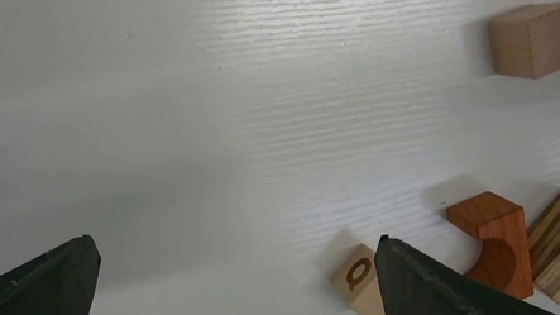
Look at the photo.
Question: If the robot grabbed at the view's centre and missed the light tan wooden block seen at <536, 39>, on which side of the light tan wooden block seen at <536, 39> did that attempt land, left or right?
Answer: Left.

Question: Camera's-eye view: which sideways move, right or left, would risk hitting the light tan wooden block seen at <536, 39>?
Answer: Right.

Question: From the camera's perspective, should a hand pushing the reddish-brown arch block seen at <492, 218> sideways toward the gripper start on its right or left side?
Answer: Right.

